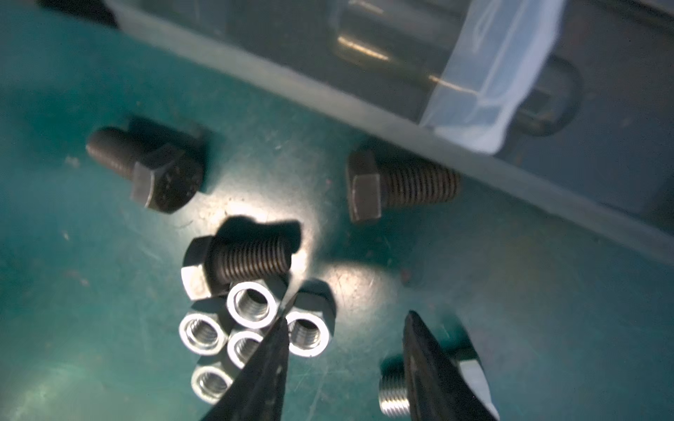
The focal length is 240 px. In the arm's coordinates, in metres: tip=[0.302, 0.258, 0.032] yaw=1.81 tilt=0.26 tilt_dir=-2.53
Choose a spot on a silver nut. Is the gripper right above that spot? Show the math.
Silver nut: at (310, 318)
Where the gripper would land: (349, 305)
Gap right in the picture ≈ -0.017 m
Gap up in the picture ≈ 0.001 m
Picture right, in the arm's axes = (cos(yaw), sin(yaw)) = (cos(1.81), sin(1.81)) = (-0.237, 0.972)
Picture up, in the arm's axes = (-sin(yaw), cos(yaw)) = (-0.972, -0.237)
Move = gap right × picture right + gap up × picture up = -0.017 × (-0.237, 0.972) + 0.001 × (-0.972, -0.237) = (0.003, -0.017) m
Goal = tip + move = (0.302, 0.258) + (0.003, -0.017) = (0.305, 0.241) m
Distance to move = √(0.003² + (-0.017)²) = 0.017 m
Lined up (within 0.02 m)? 0.017 < 0.02, so yes
